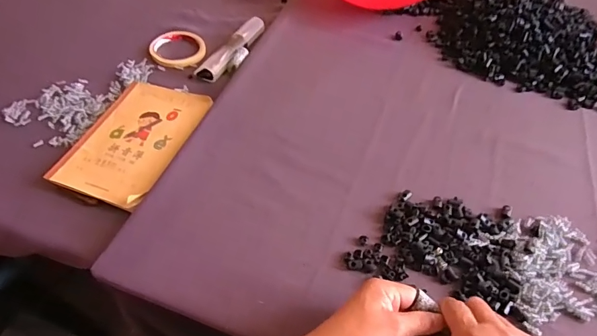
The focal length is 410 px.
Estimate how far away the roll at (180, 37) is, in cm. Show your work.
Opposite edges: (148, 50), (206, 50)
Physical size ≈ 10.2 cm
Size in the image = 206 - 148 = 58 px
Depth = focal length × physical size / size in the image = 410 × 10.2 / 58 = 72.1 cm
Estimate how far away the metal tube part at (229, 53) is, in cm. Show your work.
Opposite edges: (199, 79), (262, 20)
Physical size ≈ 14.8 cm
Size in the image = √((262 - 199)² + (79 - 20)²) = 86 px
Depth = focal length × physical size / size in the image = 410 × 14.8 / 86 = 70.6 cm
